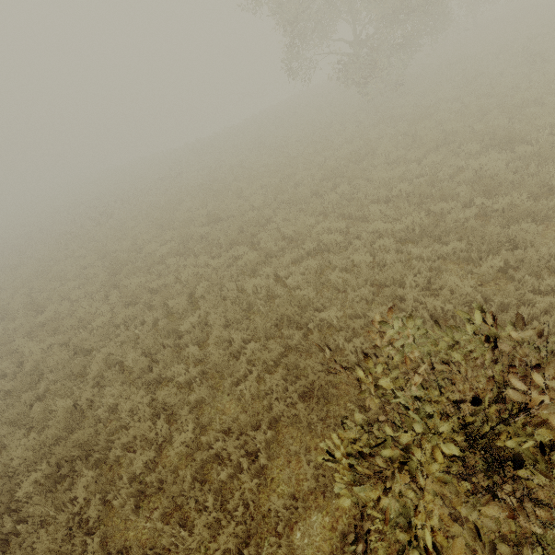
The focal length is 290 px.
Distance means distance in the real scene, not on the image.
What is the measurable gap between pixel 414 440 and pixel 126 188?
2984 centimetres

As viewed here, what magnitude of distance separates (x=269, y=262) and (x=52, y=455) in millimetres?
6259

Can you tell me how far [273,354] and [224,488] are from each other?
2.29 metres

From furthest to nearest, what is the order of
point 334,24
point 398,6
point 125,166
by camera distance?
point 125,166
point 334,24
point 398,6

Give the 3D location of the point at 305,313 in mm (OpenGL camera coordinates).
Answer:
(622, -818, -6696)

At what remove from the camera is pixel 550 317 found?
14.9ft

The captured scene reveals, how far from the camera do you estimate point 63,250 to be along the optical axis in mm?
18140

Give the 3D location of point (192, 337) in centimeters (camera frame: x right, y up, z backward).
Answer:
(-215, -152, -738)

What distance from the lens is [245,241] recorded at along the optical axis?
1041 cm

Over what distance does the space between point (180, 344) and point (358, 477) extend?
4.97 meters

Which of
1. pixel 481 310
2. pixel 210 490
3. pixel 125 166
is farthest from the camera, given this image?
pixel 125 166

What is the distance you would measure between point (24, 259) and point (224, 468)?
22.9m

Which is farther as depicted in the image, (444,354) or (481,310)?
(444,354)

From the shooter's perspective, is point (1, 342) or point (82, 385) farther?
point (1, 342)

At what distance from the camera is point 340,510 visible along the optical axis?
388 centimetres

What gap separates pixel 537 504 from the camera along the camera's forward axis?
301 cm

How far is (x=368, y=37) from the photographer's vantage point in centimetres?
1745

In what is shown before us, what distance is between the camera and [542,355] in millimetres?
2048

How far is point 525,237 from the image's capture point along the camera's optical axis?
5918mm

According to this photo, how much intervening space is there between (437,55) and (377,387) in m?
28.2

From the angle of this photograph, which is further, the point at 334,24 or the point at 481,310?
the point at 334,24

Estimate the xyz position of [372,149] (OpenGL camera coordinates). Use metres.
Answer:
(4.18, 5.66, -13.28)

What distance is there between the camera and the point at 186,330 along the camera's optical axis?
778cm
